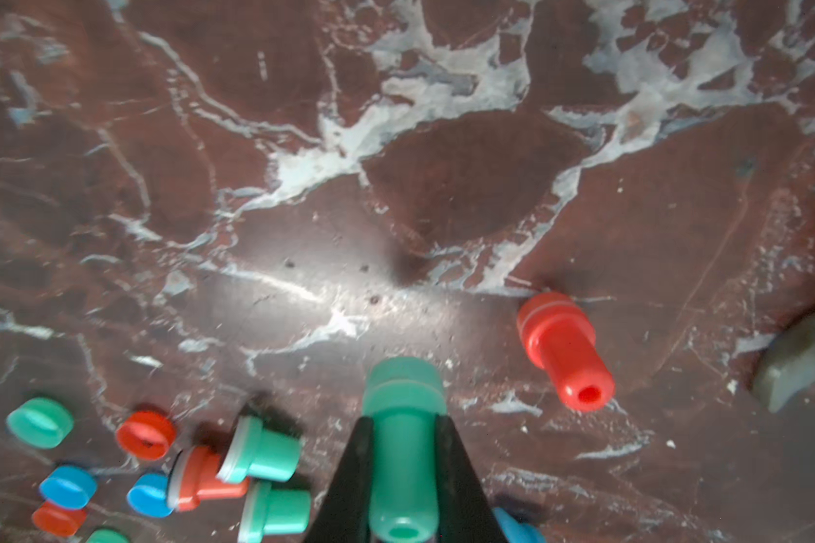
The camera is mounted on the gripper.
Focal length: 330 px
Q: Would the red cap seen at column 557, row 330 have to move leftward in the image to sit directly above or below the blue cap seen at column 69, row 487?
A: Yes.
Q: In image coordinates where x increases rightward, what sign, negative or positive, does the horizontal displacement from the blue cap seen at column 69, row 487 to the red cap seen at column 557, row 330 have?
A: Positive.
